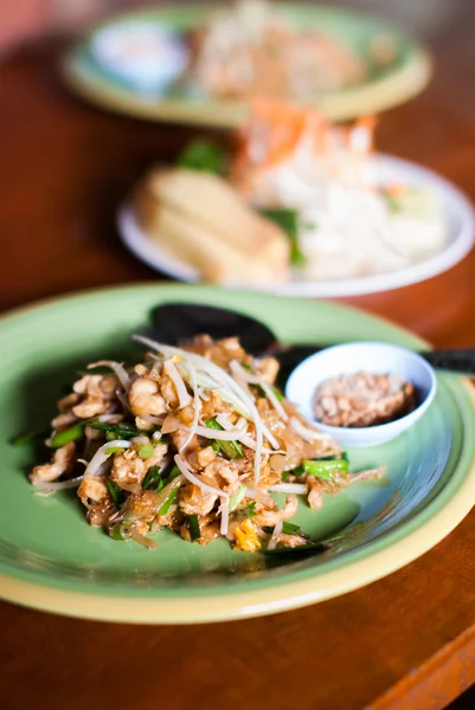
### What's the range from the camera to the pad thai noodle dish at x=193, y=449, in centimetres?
It's about 62.2 centimetres away.

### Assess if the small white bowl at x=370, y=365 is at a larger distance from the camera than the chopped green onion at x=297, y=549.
yep

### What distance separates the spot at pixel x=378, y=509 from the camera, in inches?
Its depth is about 24.7 inches.

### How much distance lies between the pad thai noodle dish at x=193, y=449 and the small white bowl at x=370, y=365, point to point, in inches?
Estimated: 5.4 inches.

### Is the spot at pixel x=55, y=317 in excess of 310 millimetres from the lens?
yep

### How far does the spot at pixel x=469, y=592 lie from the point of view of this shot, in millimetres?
Depth: 594 millimetres.

